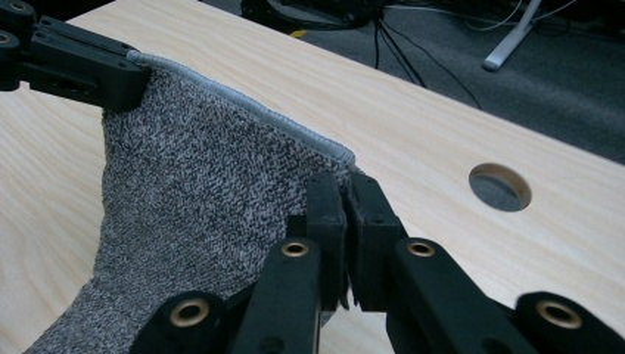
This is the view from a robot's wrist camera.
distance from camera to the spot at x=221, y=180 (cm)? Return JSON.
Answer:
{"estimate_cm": 13.5}
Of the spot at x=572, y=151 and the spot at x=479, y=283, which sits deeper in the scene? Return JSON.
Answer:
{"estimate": "spot at x=572, y=151"}
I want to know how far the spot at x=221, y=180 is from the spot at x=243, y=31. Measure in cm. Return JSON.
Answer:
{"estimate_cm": 34.1}
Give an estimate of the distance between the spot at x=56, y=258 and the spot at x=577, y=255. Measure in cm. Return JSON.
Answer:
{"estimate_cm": 37.7}
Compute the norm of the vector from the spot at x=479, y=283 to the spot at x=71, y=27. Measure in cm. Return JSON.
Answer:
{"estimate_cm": 26.9}
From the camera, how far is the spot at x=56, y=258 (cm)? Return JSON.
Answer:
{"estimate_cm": 22.7}
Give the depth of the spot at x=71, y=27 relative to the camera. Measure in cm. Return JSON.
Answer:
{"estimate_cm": 13.1}
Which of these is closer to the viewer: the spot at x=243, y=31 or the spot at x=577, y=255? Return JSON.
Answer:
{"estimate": "spot at x=577, y=255"}
